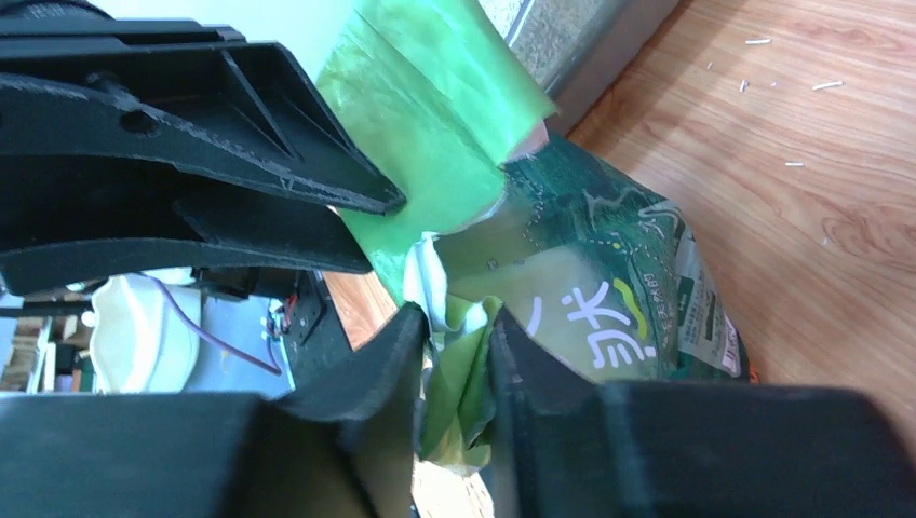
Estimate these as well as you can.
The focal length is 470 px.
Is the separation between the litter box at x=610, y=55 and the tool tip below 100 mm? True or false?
False.
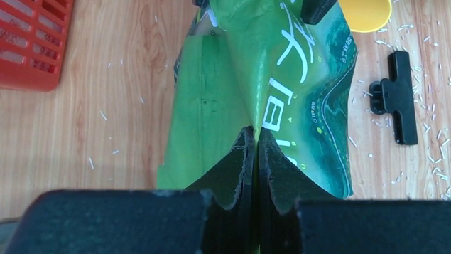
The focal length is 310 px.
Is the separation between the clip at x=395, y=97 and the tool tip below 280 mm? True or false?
True.
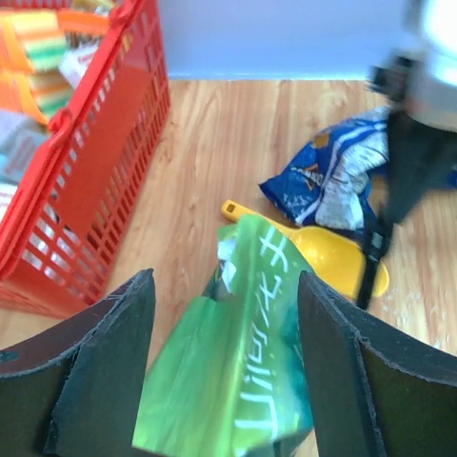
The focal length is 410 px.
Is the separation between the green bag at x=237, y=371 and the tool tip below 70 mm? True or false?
False.
